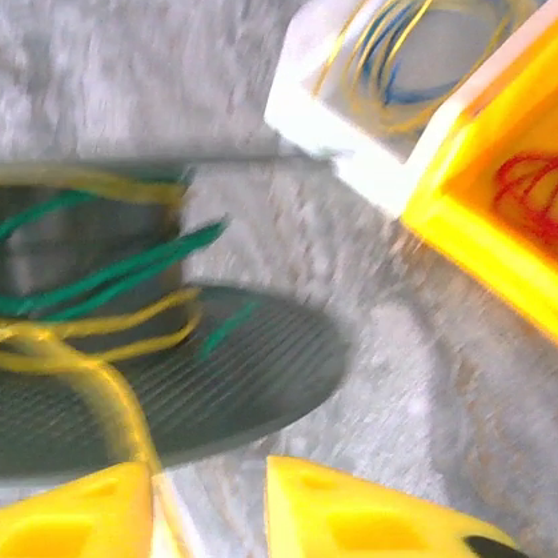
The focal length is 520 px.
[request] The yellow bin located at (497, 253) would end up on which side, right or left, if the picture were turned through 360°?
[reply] right
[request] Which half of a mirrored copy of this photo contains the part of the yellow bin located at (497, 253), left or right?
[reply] left
